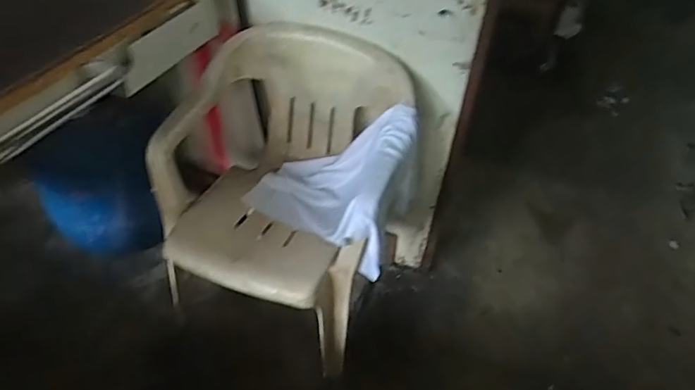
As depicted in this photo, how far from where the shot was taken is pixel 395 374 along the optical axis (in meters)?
1.524

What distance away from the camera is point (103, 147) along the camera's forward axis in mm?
1356

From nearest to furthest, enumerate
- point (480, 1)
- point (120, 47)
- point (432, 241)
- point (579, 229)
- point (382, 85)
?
point (120, 47)
point (480, 1)
point (382, 85)
point (432, 241)
point (579, 229)

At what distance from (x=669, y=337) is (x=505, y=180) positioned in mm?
705

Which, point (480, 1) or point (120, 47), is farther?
point (480, 1)

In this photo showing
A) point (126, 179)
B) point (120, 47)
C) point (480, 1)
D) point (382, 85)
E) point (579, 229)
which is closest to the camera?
point (120, 47)

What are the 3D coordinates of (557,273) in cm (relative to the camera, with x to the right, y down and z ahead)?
(69.2, 25.8, 163.8)

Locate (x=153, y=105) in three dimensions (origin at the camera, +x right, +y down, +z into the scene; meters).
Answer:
(-0.531, -0.246, 1.362)

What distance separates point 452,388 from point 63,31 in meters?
1.390

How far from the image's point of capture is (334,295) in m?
1.189

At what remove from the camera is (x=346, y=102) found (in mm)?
1277

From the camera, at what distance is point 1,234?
1765mm

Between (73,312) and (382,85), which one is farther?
(73,312)

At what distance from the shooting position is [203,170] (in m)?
1.675

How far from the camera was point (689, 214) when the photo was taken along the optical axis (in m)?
1.878

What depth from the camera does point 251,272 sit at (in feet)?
3.761

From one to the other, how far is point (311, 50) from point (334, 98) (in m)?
0.133

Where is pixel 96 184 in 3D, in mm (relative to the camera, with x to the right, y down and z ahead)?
(-699, -30, 1386)

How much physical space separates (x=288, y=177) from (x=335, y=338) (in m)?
0.448

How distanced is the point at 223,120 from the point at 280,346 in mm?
709

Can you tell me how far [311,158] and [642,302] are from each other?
1135mm

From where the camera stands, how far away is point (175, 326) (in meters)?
1.440

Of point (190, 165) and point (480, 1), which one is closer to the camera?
point (480, 1)
